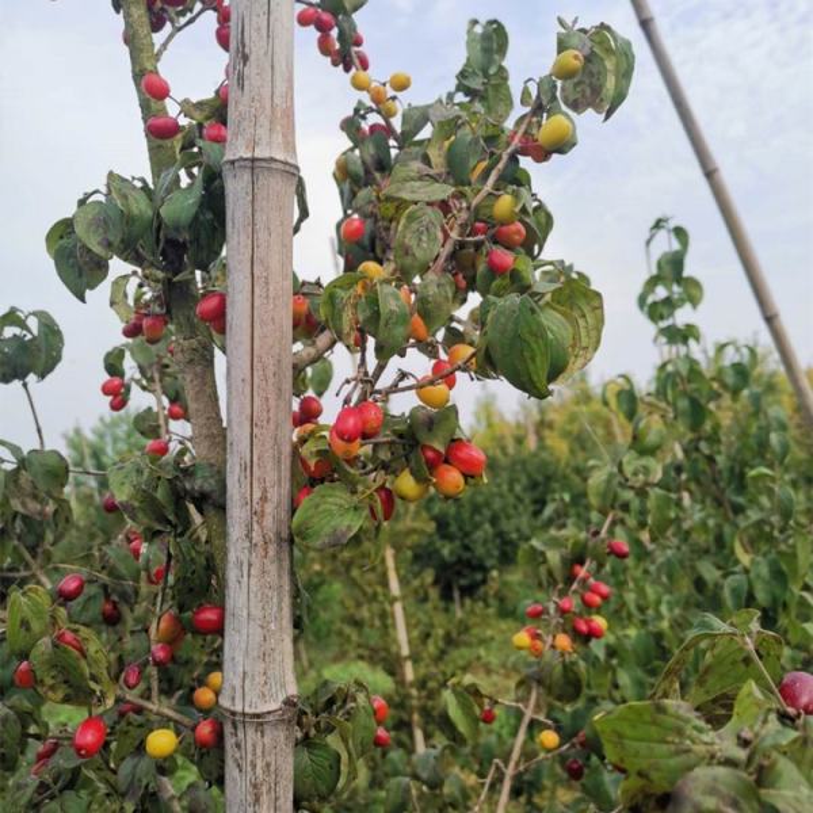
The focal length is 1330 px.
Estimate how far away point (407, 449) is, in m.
0.949
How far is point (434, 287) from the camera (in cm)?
95.4
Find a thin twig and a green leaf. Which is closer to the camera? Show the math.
Thin twig: at (34, 415), depth ≈ 116.0 cm
Green leaf: at (655, 741), depth ≈ 72.5 cm
Depths: 72.5 < 116.0
Closer: green leaf
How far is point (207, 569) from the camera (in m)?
1.001
